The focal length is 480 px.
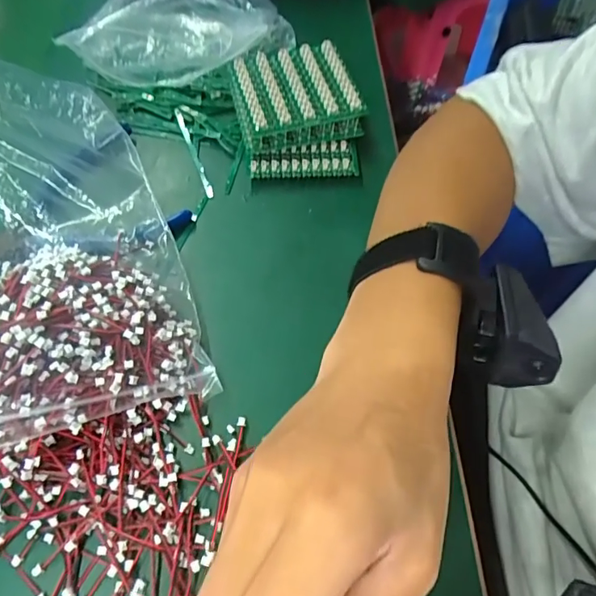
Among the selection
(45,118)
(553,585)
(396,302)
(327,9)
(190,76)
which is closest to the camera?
(396,302)

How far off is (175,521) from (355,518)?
14.4cm

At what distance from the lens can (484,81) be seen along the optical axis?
0.982 feet

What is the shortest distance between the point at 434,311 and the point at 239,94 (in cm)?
24.7

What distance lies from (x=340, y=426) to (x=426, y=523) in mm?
42

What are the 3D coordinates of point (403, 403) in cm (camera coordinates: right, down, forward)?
(3.9, 3.9, 17.9)

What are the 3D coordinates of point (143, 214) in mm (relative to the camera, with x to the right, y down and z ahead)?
(-106, -58, 328)

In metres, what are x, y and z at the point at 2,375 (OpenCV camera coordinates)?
(-0.147, 0.038, 0.239)

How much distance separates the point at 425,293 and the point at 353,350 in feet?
0.139

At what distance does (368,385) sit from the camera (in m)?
0.185

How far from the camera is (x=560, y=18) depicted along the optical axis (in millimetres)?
823

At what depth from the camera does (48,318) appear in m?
0.252

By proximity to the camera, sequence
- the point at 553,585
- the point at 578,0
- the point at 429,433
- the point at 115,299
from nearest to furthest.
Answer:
the point at 429,433
the point at 115,299
the point at 553,585
the point at 578,0

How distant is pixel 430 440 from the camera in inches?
6.85

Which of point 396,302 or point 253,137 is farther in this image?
point 253,137

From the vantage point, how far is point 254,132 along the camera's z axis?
1.134 feet

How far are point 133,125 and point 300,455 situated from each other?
328 mm

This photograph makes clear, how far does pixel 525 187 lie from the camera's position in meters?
0.296

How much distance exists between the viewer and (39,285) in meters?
0.259

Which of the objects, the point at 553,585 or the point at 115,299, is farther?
the point at 553,585

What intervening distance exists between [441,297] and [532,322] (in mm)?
53

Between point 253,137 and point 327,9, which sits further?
point 327,9

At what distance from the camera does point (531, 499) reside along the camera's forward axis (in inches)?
14.23
